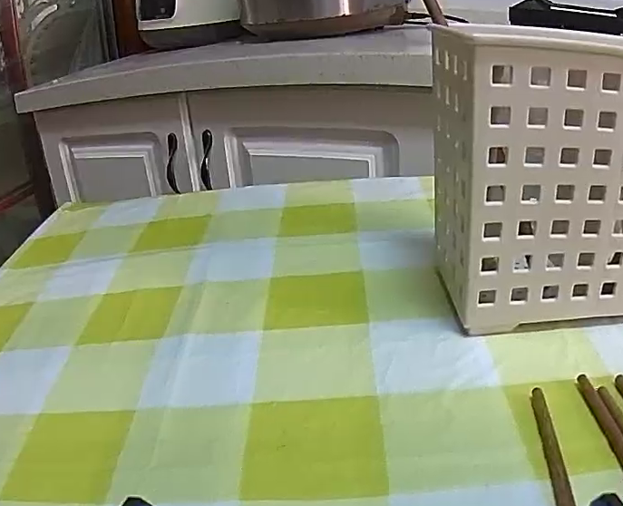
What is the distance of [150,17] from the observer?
1.038 m

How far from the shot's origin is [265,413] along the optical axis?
0.237 meters

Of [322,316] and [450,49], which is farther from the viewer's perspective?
[322,316]

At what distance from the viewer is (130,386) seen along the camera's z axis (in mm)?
263

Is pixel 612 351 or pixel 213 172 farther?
pixel 213 172

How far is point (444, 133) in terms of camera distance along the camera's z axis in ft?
0.892

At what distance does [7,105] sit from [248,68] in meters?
0.706

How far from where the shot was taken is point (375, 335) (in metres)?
0.282

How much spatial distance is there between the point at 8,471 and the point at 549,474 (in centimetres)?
23.5

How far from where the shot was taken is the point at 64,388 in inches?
10.54

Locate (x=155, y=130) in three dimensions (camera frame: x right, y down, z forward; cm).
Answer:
(-24.4, -19.7, 84.3)

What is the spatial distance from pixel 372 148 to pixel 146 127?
37.1 cm

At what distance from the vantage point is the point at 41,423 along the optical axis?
0.803 ft

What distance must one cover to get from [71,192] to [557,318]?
0.950 meters

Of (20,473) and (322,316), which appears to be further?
(322,316)

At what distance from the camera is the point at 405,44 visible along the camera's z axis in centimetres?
69.5

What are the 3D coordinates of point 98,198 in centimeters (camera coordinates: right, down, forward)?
(-38.8, -11.0, 97.2)

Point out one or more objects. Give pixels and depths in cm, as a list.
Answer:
- kitchen counter [228,65]: 71.8 cm
- green checked tablecloth [228,392]: 25.3 cm
- white perforated utensil basket [574,200]: 23.7 cm
